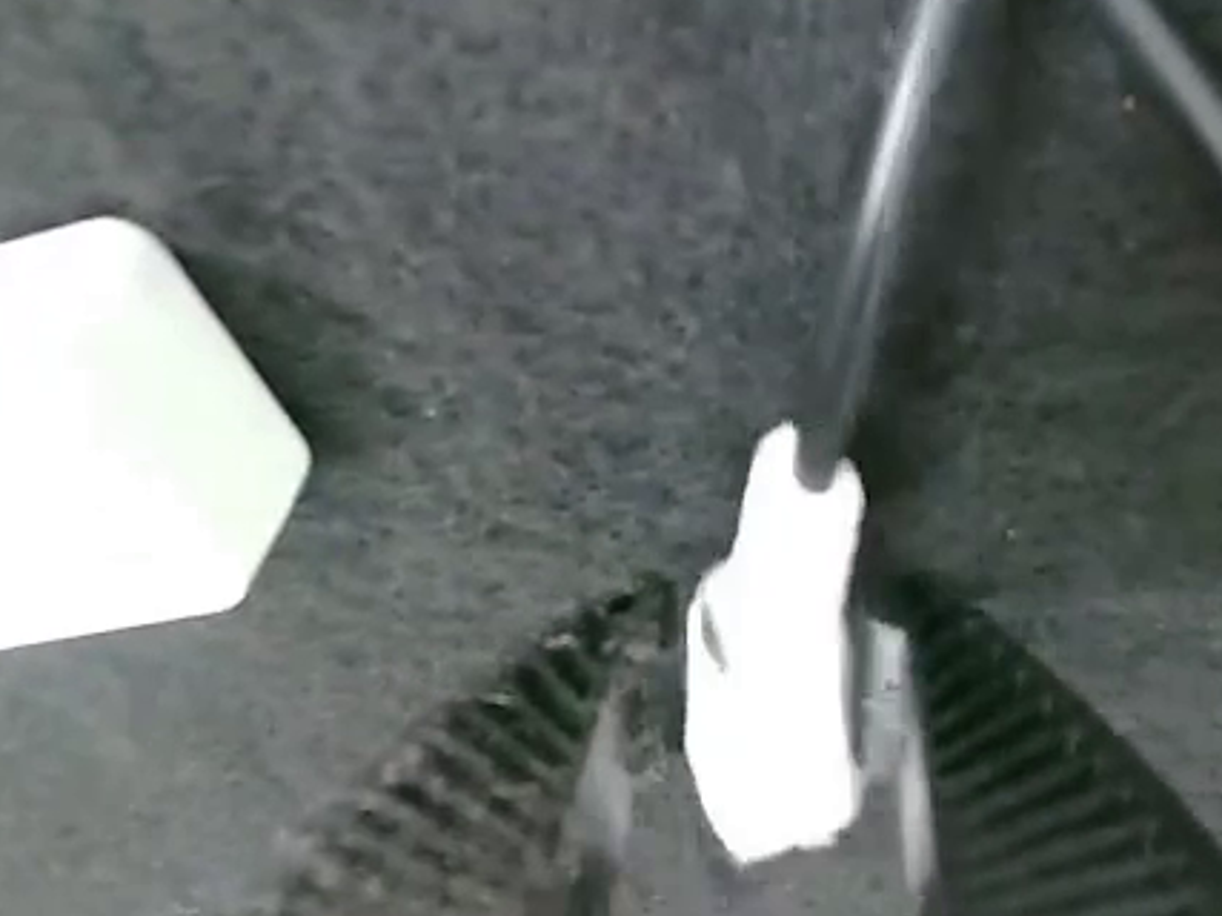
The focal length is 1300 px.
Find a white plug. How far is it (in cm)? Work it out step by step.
Position in the image: (771, 754)
Opposite edges: (687, 643), (848, 644)
Size in the image = sqrt((848 - 687)^2 + (644 - 643)^2) = 161 px
Physical size: about 1.6 cm
Distance from the camera = focal length * physical size / size in the image = 1300 * 1.6 / 161 = 12.9 cm
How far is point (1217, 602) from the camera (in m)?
0.129
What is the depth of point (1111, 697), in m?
0.141
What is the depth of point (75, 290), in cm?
10.6
